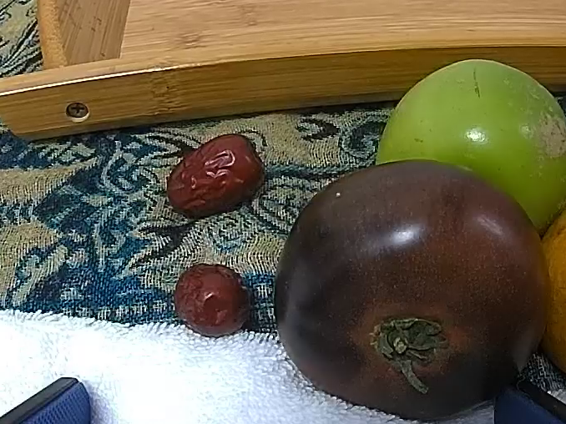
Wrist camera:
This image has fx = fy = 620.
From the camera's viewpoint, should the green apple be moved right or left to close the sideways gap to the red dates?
Left
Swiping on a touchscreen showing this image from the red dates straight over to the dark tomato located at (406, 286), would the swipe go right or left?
Right
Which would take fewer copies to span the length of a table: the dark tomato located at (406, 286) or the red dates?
The dark tomato
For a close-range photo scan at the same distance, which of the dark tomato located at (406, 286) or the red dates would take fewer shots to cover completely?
The red dates
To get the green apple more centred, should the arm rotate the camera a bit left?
No
